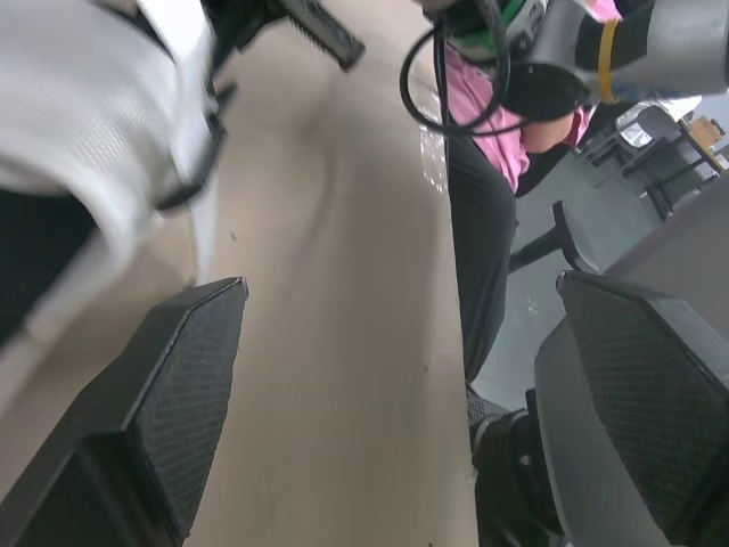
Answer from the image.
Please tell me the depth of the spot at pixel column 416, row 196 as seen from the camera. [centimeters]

Its depth is about 31.2 cm.

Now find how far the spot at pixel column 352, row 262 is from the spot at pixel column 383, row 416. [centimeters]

roughly 8.0 cm

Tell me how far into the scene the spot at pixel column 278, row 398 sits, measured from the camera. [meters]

Around 0.169 m.

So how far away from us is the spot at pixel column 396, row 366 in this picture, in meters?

Roughly 0.215 m from the viewpoint.

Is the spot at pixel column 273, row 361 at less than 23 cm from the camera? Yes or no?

yes

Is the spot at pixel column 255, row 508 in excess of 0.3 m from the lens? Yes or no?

no

